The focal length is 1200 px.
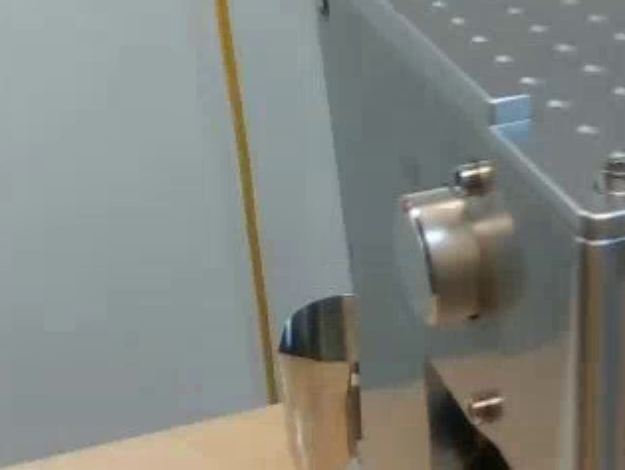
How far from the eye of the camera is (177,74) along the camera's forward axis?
1098 millimetres

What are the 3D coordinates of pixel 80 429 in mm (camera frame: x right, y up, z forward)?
(-236, -198, 1224)

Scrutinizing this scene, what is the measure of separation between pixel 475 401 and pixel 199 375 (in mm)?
920

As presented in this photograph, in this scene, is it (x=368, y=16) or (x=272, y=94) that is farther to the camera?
(x=272, y=94)

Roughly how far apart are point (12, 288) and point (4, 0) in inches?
10.36

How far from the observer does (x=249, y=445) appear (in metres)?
0.707

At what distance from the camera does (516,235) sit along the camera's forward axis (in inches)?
11.30

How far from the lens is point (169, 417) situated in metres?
1.248

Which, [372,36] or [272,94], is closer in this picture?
[372,36]

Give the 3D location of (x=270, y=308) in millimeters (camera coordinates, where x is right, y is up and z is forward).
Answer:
(-43, -74, 1225)

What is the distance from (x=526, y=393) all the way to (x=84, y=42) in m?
0.822

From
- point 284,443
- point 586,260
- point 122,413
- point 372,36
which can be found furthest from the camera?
point 122,413

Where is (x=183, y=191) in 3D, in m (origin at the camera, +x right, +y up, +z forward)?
(-0.120, 0.040, 1.145)

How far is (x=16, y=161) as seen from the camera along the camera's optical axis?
1085 millimetres

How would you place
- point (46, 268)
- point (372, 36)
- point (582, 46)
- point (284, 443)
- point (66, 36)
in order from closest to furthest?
point (582, 46), point (372, 36), point (284, 443), point (66, 36), point (46, 268)

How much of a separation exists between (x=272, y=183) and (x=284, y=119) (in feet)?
0.209

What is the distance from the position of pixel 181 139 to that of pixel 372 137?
2.389ft

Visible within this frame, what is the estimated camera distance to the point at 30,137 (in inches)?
42.55

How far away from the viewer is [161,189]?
3.735 feet

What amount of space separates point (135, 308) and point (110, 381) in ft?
0.280

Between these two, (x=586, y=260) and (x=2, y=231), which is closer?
(x=586, y=260)

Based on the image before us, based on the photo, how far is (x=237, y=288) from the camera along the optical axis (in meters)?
1.208

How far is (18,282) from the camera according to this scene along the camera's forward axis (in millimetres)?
1133
